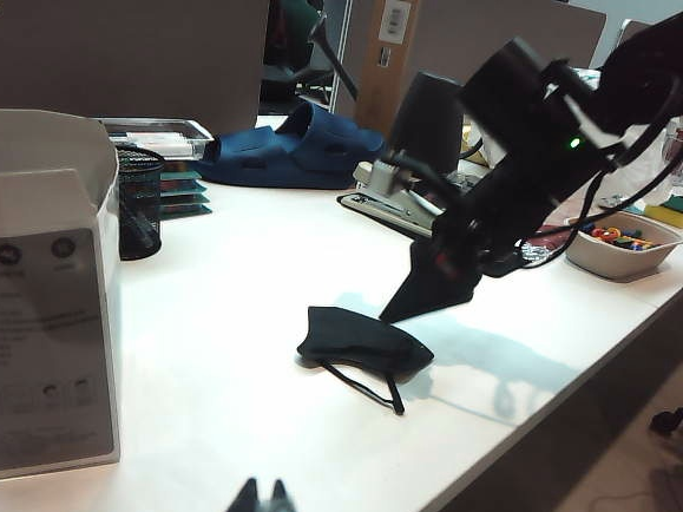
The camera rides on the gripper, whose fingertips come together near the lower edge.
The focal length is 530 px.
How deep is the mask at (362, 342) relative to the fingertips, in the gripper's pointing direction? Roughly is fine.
34 centimetres
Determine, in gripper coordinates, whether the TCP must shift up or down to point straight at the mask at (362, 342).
Down
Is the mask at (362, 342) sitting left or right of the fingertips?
Right
